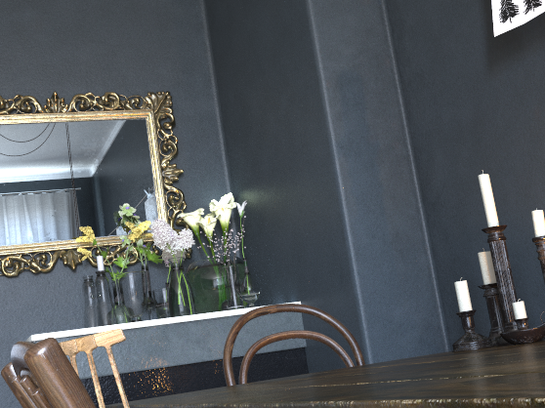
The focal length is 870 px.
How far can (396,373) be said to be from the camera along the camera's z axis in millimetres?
1240

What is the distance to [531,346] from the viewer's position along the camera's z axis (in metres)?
1.55

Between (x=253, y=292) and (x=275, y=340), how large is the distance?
1111 mm

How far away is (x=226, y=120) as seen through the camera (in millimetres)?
3945

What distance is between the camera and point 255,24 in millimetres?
3509

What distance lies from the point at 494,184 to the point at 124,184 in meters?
1.75

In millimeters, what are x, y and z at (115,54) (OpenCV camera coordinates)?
(-711, -680, 3905)

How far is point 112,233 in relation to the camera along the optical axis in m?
3.70

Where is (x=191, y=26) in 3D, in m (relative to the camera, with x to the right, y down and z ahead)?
(-0.38, -0.84, 4.07)

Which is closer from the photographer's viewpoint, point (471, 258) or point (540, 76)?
point (540, 76)

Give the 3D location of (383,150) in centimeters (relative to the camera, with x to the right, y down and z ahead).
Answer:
(38, -18, 299)

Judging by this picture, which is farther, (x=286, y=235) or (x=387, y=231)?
(x=286, y=235)

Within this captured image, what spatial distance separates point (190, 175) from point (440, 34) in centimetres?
149

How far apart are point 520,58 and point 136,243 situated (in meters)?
1.90

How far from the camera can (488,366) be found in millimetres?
1014

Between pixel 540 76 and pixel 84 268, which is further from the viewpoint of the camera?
pixel 84 268

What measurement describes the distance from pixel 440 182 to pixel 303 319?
787 mm

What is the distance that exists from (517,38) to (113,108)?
1945 mm

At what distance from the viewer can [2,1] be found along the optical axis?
3.78 meters

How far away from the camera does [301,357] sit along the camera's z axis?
3271mm

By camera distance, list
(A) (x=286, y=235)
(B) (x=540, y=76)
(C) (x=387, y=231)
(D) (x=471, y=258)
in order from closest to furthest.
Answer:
(B) (x=540, y=76) < (D) (x=471, y=258) < (C) (x=387, y=231) < (A) (x=286, y=235)

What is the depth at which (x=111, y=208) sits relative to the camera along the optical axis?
3723 mm

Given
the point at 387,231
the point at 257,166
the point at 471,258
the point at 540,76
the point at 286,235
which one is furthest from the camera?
the point at 257,166
